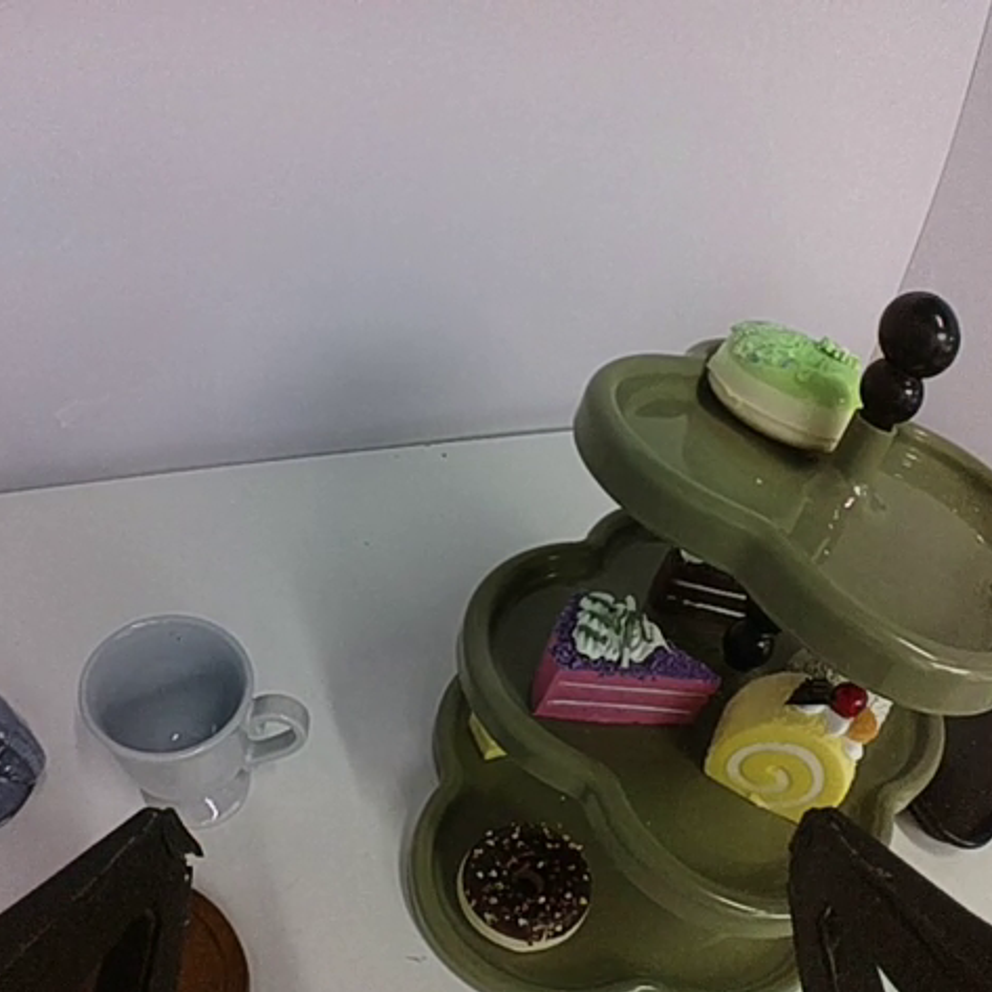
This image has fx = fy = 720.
After the wrist spins the camera 180 degrees about its viewing axis, where does the yellow roll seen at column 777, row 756 appear, left or right?
=> Left.
Which side of the frame should the arm head for if it wants to touch the olive-green three-tier stand seen at column 883, row 550: left or right?
=> Right.
Turning the camera which way, left or right, would succeed in moving the olive-green three-tier stand seen at column 883, row 550 toward the centre of the frame?
=> Right.
